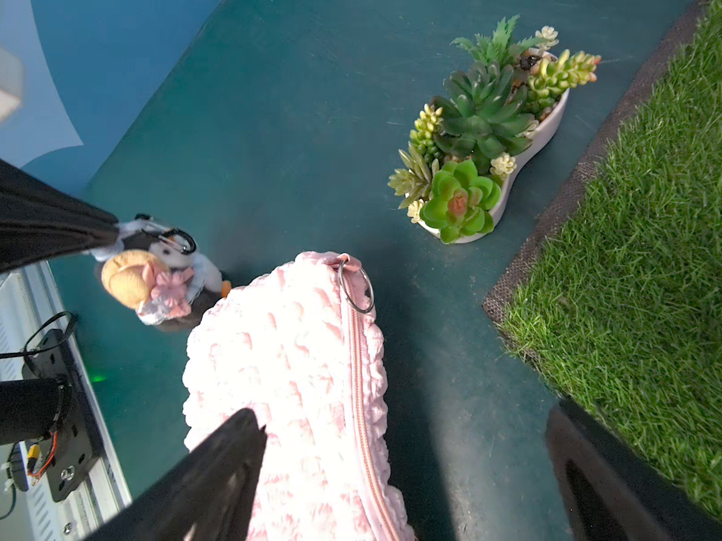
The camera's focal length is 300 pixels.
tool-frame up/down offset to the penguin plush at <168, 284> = 3.3 centimeters down.
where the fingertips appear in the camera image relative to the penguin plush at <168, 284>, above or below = Below.
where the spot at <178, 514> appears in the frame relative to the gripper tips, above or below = Below.
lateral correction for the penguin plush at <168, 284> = Left.
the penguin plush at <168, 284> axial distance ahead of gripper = 13.5 centimeters.
